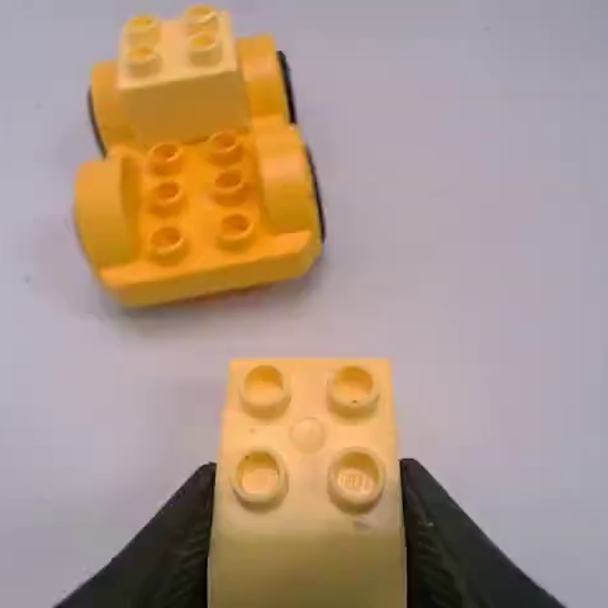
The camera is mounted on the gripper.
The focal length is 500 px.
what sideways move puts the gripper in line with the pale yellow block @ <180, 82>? left: 0.033 m
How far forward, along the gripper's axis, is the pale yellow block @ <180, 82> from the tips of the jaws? ~0.070 m
